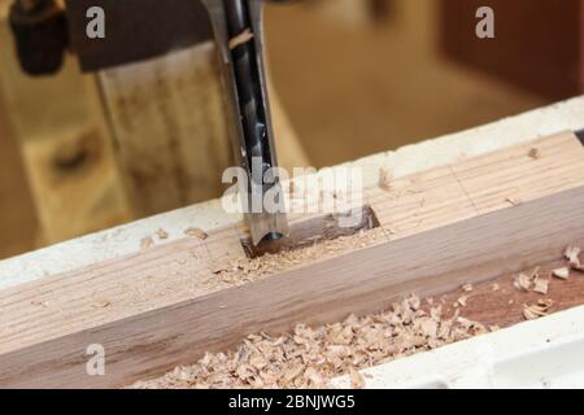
The overall length of the square mortise cut works out to 2.0 inches.
The square mortise cut has a depth from the camera of 21.4 inches.
